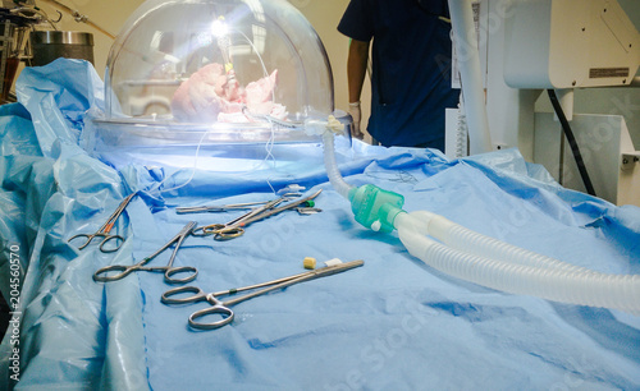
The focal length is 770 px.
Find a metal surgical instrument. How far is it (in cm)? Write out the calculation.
Pixel: (233, 302)
Opposite edges: (164, 302), (364, 263)
Apparent size = sqrt((364 - 164)^2 + (302 - 263)^2) = 204 px
Real size: about 17.9 cm
Depth = focal length * real size / apparent size = 770 * 17.9 / 204 = 67.6 cm
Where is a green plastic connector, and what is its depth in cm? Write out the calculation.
Pixel: (375, 207)
Opposite edges: (350, 196), (397, 215)
Apparent size = sqrt((397 - 350)^2 + (215 - 196)^2) = 51 px
Real size: about 5.7 cm
Depth = focal length * real size / apparent size = 770 * 5.7 / 51 = 86.1 cm
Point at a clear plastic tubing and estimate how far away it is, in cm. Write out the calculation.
Pixel: (334, 166)
Opposite edges: (324, 133), (346, 198)
Apparent size = sqrt((346 - 324)^2 + (198 - 133)^2) = 69 px
Real size: about 9.0 cm
Depth = focal length * real size / apparent size = 770 * 9.0 / 69 = 100.4 cm
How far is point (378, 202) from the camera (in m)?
0.855
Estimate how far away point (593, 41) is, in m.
0.959
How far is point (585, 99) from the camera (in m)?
1.447
